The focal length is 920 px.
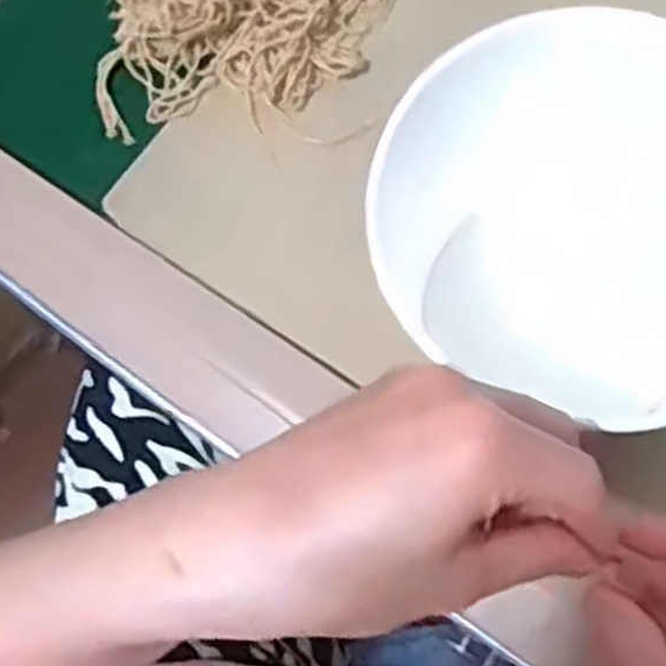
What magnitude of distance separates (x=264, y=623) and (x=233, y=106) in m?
0.330

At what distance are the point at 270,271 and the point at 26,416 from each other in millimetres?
405

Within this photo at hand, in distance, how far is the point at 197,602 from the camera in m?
0.242

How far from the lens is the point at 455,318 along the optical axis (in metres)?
0.321

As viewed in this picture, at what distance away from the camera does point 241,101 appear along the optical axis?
1.650 ft

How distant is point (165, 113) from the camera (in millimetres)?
514

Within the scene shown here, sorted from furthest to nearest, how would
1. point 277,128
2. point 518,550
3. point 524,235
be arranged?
point 277,128
point 524,235
point 518,550

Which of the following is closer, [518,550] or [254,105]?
[518,550]

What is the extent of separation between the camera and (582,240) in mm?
330

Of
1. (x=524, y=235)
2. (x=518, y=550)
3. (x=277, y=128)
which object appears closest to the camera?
(x=518, y=550)

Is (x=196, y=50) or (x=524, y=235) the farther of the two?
(x=196, y=50)

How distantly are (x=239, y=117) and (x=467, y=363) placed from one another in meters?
0.245

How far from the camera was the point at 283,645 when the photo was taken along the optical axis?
0.567 meters

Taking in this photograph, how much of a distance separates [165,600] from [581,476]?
118mm

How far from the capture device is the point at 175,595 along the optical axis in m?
0.243

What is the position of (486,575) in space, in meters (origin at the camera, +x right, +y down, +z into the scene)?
(0.042, 0.066, 0.249)

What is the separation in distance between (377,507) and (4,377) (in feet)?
2.068

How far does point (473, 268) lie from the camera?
0.328 metres

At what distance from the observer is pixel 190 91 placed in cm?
51.2

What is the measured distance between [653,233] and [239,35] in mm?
271

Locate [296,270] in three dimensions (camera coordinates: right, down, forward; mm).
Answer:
(-19, -34, 499)

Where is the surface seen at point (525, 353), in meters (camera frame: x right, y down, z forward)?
(0.068, 0.007, 0.317)
